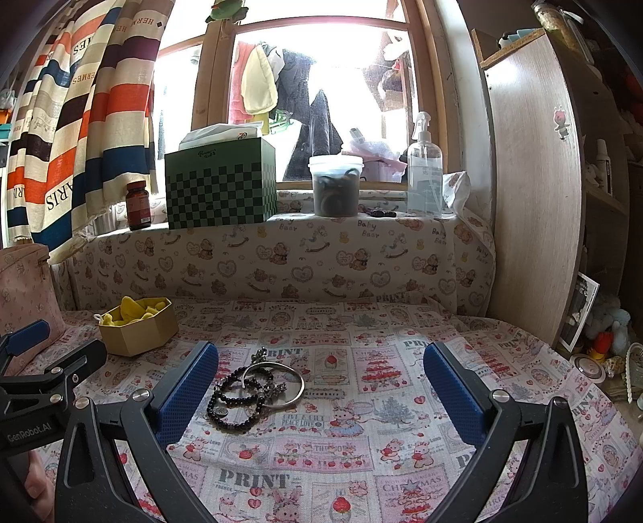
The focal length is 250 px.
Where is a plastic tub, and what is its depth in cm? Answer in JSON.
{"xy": [336, 175], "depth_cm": 37.9}
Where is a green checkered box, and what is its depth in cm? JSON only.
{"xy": [226, 182], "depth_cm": 33.6}
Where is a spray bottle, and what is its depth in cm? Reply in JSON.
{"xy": [425, 155], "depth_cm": 39.8}
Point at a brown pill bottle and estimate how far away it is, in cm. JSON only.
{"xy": [137, 200], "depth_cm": 38.5}
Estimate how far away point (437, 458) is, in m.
0.130
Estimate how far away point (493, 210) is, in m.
0.376
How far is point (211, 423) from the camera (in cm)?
16.8
